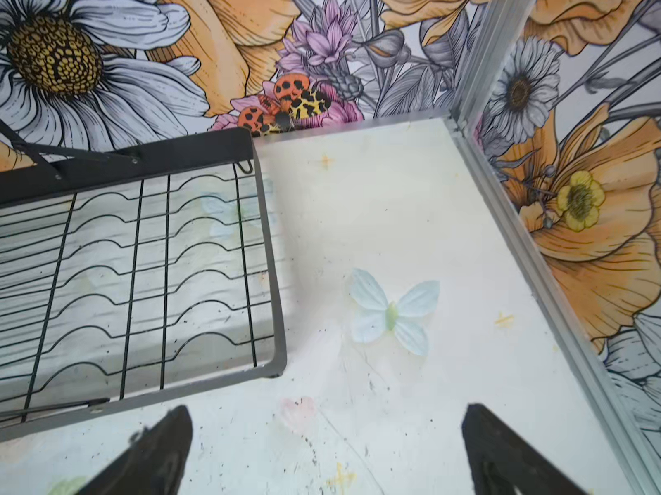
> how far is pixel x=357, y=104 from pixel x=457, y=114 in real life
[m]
Somewhere around 0.179 meters.
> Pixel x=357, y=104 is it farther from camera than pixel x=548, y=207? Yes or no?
Yes.
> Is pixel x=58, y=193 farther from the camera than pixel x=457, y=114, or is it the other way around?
Pixel x=457, y=114 is deeper.
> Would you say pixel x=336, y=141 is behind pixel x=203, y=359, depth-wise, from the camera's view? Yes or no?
Yes.
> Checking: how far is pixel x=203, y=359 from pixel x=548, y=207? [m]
~0.459 meters
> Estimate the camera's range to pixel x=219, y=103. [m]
That's 0.426 meters.
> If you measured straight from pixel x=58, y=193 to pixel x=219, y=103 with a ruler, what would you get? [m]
roughly 0.244 meters
